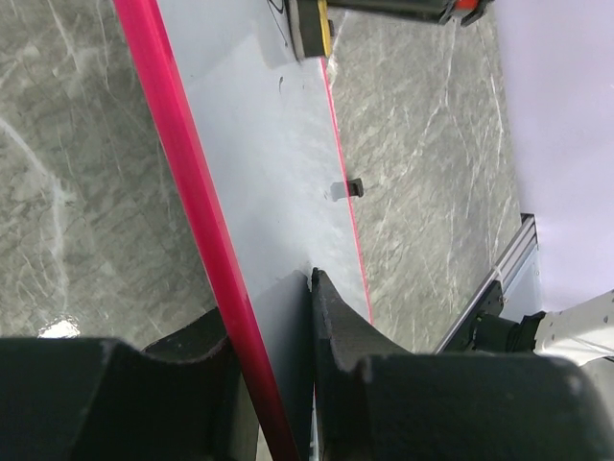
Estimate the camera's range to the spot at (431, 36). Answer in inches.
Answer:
18.4 inches.
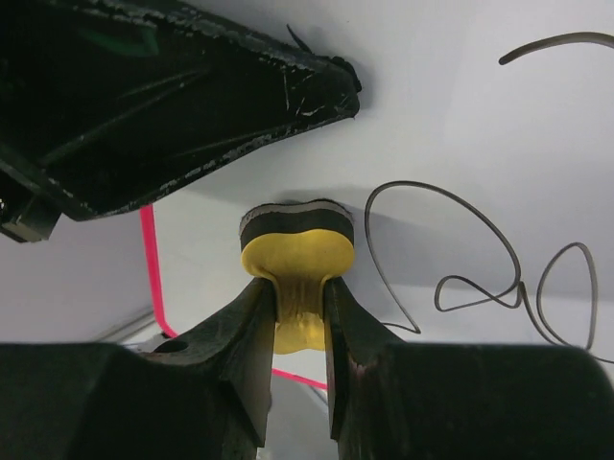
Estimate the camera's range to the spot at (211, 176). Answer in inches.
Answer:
5.8 inches.
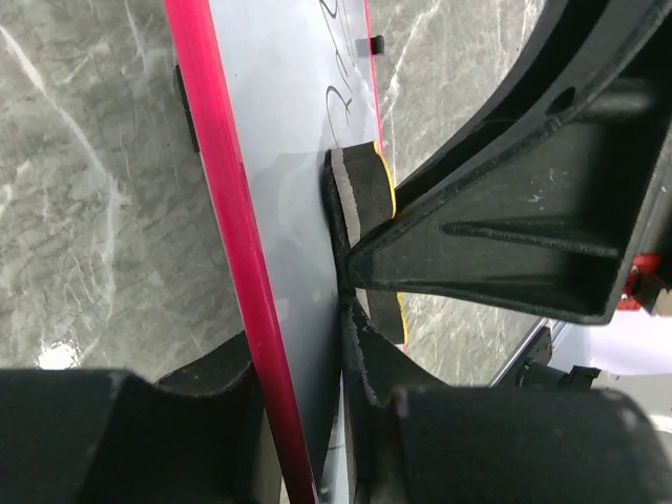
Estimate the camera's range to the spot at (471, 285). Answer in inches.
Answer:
5.2 inches.
